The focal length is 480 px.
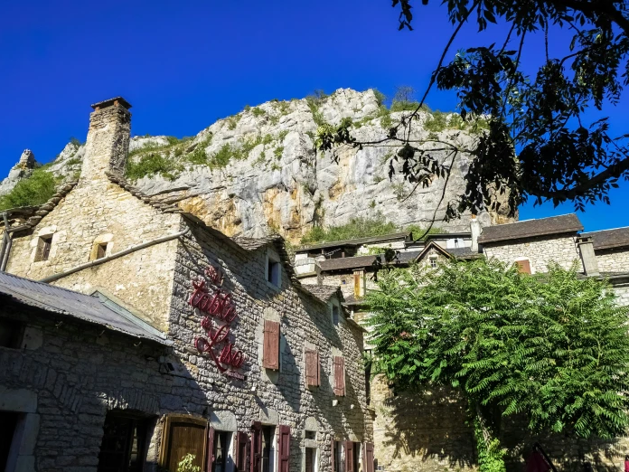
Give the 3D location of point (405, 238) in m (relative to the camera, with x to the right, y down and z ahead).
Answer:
(7.47, 0.18, 39.56)

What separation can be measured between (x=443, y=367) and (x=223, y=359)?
7.23m

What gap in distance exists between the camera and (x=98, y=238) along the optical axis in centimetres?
1129

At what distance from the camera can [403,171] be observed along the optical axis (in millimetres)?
5466

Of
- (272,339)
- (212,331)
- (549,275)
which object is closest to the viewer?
(212,331)

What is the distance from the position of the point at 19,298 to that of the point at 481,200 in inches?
234

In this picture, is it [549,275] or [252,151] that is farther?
[252,151]

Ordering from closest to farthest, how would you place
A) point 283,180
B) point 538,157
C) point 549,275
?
point 538,157, point 549,275, point 283,180

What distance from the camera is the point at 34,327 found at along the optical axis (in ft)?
23.1

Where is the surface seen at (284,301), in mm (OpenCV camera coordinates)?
(-856, 1865, 13841)

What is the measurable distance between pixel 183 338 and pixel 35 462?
10.8 feet

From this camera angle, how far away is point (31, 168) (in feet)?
205

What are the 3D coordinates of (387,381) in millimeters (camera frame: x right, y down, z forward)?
(2871, 5708, 18994)

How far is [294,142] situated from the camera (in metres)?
53.7

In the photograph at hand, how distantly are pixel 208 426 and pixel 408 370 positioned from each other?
24.3ft

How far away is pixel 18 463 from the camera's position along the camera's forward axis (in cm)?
652

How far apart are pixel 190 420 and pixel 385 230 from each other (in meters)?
40.0

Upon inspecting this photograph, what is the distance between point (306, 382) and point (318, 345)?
1.50 meters

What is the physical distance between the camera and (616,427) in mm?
12525

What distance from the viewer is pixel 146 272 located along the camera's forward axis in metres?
9.93

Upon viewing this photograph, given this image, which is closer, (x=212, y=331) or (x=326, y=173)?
(x=212, y=331)

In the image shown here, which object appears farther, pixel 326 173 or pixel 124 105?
pixel 326 173

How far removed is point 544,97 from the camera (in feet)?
19.7
